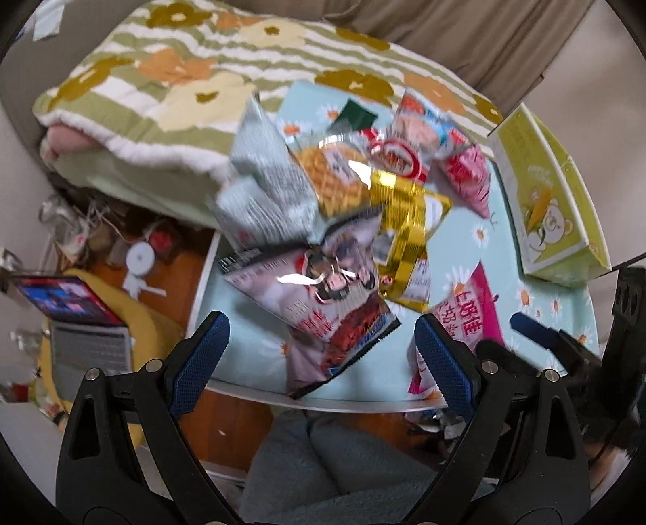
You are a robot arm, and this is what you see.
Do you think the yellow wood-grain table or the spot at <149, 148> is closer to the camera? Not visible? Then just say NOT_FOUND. NOT_FOUND
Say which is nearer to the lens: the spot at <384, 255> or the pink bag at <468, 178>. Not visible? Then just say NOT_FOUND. the spot at <384, 255>
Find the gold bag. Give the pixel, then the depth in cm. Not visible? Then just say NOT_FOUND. <404, 226>, 20.5 centimetres
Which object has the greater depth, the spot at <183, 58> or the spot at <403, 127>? the spot at <183, 58>
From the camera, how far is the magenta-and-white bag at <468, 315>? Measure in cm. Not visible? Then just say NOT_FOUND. approximately 18.5 centimetres
